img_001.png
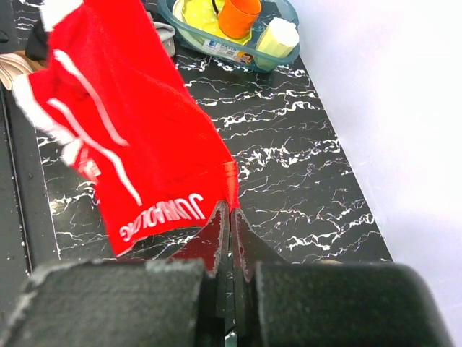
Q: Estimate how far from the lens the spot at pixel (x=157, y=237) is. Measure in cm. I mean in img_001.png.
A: 52.3 centimetres, roughly.
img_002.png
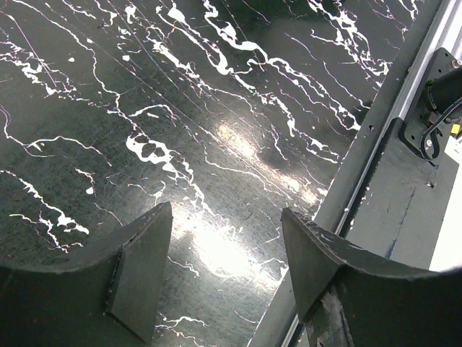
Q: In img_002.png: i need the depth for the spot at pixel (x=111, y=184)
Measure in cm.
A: Around 24.9 centimetres.
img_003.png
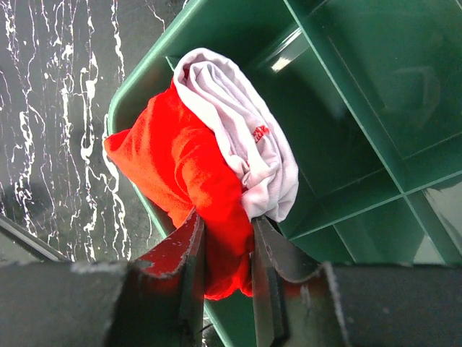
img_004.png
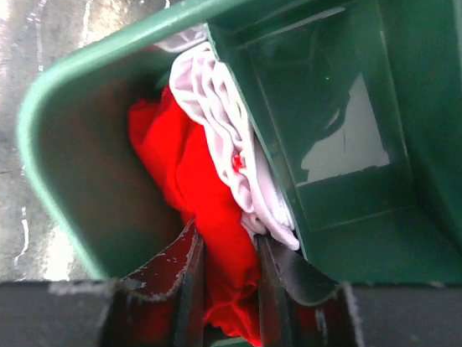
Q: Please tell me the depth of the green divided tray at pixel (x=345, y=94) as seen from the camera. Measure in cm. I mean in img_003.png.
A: Estimated at 12.6 centimetres.
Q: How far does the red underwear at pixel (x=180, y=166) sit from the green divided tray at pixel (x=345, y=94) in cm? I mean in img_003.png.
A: About 8.1 centimetres apart.
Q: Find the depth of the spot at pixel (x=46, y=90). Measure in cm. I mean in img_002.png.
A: 24.8 centimetres or so.
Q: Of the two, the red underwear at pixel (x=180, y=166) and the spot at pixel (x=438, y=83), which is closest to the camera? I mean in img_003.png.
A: Looks like the red underwear at pixel (x=180, y=166).
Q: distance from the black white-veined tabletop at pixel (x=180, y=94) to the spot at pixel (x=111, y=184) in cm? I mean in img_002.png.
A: Straight line: 11.4 centimetres.
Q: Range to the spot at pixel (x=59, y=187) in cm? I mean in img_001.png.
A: About 49.2 centimetres from the camera.
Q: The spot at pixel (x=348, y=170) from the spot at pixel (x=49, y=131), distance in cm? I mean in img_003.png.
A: Straight line: 35.4 centimetres.
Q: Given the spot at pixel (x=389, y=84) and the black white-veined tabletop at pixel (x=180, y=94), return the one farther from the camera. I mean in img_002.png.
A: That's the spot at pixel (x=389, y=84).
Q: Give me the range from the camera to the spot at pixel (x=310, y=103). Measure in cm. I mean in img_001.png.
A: Maybe 79.9 centimetres.
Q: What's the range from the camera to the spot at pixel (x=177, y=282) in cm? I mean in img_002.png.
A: 24.9 centimetres.
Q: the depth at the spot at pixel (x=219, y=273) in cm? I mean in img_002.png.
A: Close to 26.2 centimetres.
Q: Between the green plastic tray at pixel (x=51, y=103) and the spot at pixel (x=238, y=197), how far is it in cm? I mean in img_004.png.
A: I'd say 6.4 centimetres.
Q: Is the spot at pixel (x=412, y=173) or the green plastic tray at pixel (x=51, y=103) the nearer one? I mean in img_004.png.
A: I'd say the green plastic tray at pixel (x=51, y=103).
